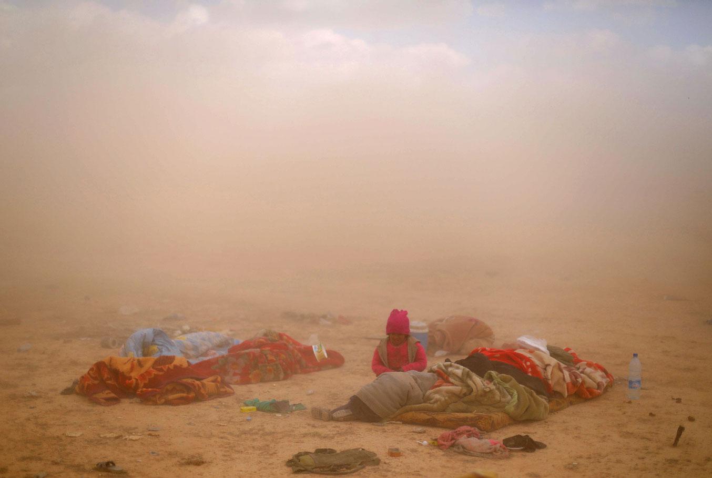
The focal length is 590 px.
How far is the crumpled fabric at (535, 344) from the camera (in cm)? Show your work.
Edge pixels: (516, 339), (548, 349)
Physical size: about 38.9 cm
Size in the image = sqrt((548 - 516)^2 + (349 - 339)^2) = 34 px
Depth = focal length * physical size / size in the image = 590 * 38.9 / 34 = 675.0 cm
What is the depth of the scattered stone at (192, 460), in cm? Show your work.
Edge pixels: (180, 461), (207, 461)
Physical size: about 20.3 cm
Size in the image = 207 - 180 = 27 px
Depth = focal length * physical size / size in the image = 590 * 20.3 / 27 = 443.6 cm
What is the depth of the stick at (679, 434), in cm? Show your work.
Edge pixels: (682, 425), (673, 446)
Physical size: about 18.6 cm
Size in the image = sqrt((682 - 673)^2 + (446 - 425)^2) = 23 px
Depth = focal length * physical size / size in the image = 590 * 18.6 / 23 = 477.1 cm
